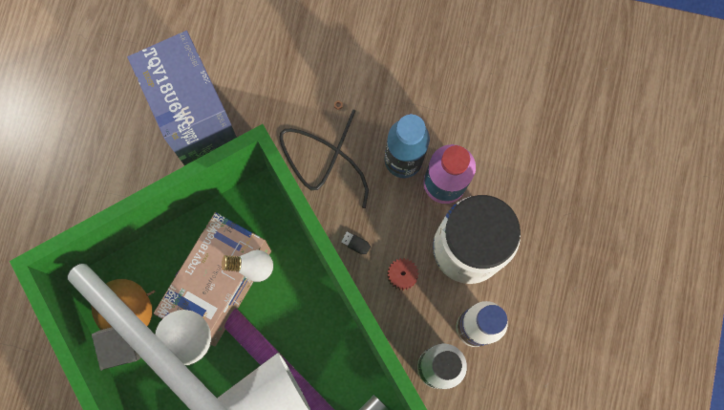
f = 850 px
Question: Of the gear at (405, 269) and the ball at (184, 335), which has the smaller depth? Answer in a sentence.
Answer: The ball is closer.

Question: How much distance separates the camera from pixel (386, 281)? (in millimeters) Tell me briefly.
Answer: Approximately 1002 mm.

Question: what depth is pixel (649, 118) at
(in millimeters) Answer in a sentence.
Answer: I'd estimate 1049 mm.

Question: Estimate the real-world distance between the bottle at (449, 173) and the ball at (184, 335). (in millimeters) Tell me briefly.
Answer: About 328 mm.

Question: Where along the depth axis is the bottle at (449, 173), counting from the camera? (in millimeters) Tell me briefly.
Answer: Close to 928 mm.

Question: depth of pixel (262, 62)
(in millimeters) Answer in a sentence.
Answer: I'd estimate 1056 mm.

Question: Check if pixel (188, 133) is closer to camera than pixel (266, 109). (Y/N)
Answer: Y

